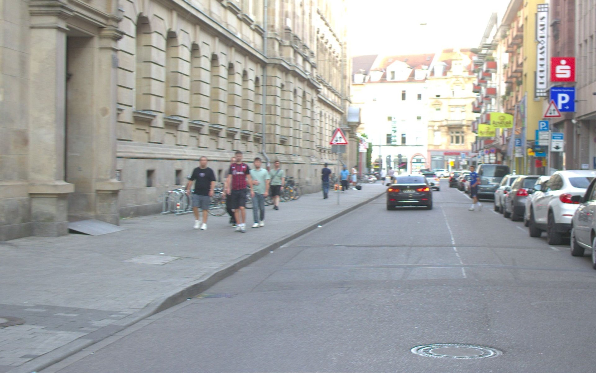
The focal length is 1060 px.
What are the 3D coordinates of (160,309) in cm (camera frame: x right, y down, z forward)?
(-152, 142, 1197)

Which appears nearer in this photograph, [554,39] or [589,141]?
[589,141]

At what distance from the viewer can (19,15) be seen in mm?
18697

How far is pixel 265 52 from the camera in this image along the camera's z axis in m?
47.9

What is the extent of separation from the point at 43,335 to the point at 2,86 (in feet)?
31.0

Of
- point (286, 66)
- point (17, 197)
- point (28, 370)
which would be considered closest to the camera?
point (28, 370)

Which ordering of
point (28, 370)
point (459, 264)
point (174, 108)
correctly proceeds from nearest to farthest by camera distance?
point (28, 370) < point (459, 264) < point (174, 108)

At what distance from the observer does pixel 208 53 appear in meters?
37.3

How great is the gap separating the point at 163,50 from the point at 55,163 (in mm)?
11948

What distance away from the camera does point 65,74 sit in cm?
1963

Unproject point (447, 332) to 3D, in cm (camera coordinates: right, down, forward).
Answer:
(147, 144, 1032)

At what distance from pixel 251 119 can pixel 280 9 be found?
7.02 m

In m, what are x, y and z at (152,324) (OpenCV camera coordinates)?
(-1.51, 1.47, 11.14)

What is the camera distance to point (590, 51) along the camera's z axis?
52003 millimetres

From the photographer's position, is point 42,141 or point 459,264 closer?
point 459,264

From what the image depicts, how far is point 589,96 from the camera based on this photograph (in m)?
51.4

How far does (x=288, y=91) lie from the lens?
5241 centimetres

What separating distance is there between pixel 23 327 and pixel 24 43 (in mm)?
9798

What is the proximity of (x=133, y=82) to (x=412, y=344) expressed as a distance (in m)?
19.6

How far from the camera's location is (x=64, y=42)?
19.6 metres

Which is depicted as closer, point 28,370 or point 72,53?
point 28,370

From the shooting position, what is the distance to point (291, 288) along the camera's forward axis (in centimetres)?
1458

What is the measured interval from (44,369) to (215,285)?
647 cm
